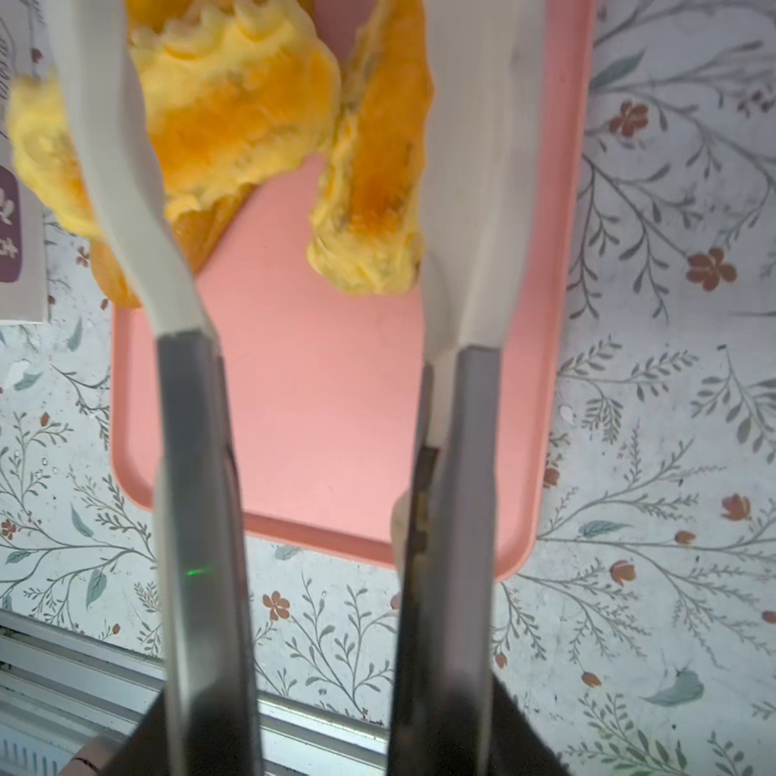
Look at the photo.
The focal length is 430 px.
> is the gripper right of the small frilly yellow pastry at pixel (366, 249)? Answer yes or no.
no
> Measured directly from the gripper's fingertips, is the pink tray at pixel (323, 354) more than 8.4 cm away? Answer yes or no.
yes
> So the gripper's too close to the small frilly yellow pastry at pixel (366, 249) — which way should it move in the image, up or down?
down
